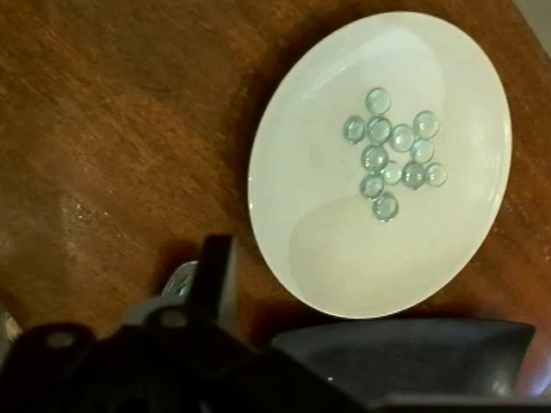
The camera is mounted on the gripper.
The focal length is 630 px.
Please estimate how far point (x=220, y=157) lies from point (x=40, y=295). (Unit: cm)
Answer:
13.9 centimetres
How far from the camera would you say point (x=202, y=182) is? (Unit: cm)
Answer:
41.3 centimetres
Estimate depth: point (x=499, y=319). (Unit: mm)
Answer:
535 millimetres
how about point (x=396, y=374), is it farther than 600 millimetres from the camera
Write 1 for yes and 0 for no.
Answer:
0
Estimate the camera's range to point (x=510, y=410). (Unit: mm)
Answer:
95 millimetres
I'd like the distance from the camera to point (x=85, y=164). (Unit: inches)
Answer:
14.9 inches
